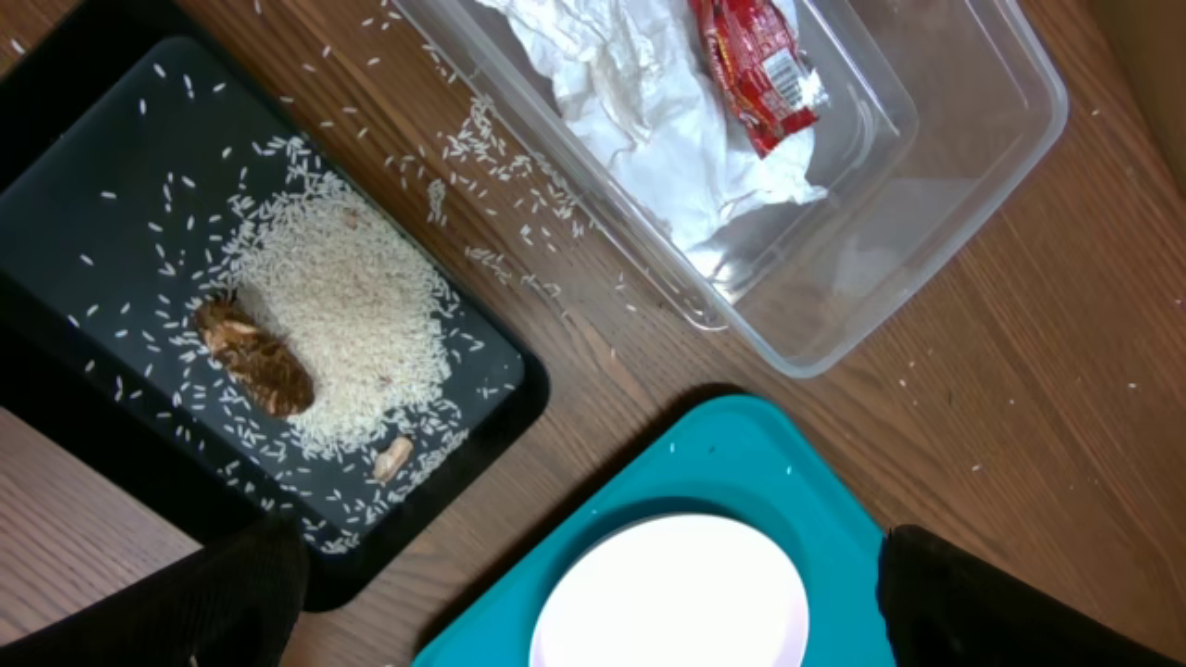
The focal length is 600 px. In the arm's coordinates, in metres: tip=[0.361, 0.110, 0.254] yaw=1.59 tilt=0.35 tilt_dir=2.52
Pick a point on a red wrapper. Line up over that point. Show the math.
Red wrapper: pixel (768, 80)
Spot straight below the gripper: (499, 318)
Offset right in the image ≈ 0.139 m
Offset up in the image ≈ 0.128 m
Image right, in the arm's axes = (cos(yaw), sin(yaw)) = (cos(1.59), sin(1.59)) = (-0.019, 1.000)
Image up, in the arm's axes = (-sin(yaw), cos(yaw)) = (-1.000, -0.019)
Move = offset right × image right + offset up × image up = 0.139 × (-0.019, 1.000) + 0.128 × (-1.000, -0.019) = (-0.131, 0.137) m
Goal = tip + move = (0.361, 0.110) + (-0.131, 0.137) = (0.230, 0.247) m
Distance to move = √((-0.131)² + 0.137²) = 0.190 m
Lined up before moving (within 0.02 m)? 0.190 ≥ 0.02, so no
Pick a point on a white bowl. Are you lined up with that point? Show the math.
White bowl: pixel (681, 595)
Spot straight below the gripper: (499, 318)
Offset right in the image ≈ 0.114 m
Offset up in the image ≈ -0.186 m
Image right, in the arm's axes = (cos(yaw), sin(yaw)) = (cos(1.59), sin(1.59)) = (-0.019, 1.000)
Image up, in the arm's axes = (-sin(yaw), cos(yaw)) = (-1.000, -0.019)
Move = offset right × image right + offset up × image up = 0.114 × (-0.019, 1.000) + (-0.186) × (-1.000, -0.019) = (0.184, 0.118) m
Goal = tip + move = (0.361, 0.110) + (0.184, 0.118) = (0.545, 0.228) m
Distance to move = √(0.184² + 0.118²) = 0.219 m
Lined up (within 0.02 m)? 0.219 ≥ 0.02, so no
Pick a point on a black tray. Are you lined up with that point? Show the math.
Black tray: pixel (88, 149)
Spot straight below the gripper: (499, 318)
Offset right in the image ≈ -0.191 m
Offset up in the image ≈ 0.085 m
Image right, in the arm's axes = (cos(yaw), sin(yaw)) = (cos(1.59), sin(1.59)) = (-0.019, 1.000)
Image up, in the arm's axes = (-sin(yaw), cos(yaw)) = (-1.000, -0.019)
Move = offset right × image right + offset up × image up = -0.191 × (-0.019, 1.000) + 0.085 × (-1.000, -0.019) = (-0.081, -0.193) m
Goal = tip + move = (0.361, 0.110) + (-0.081, -0.193) = (0.280, -0.083) m
Distance to move = √((-0.081)² + (-0.193)²) = 0.209 m
Lined up (within 0.02 m)? 0.209 ≥ 0.02, so no
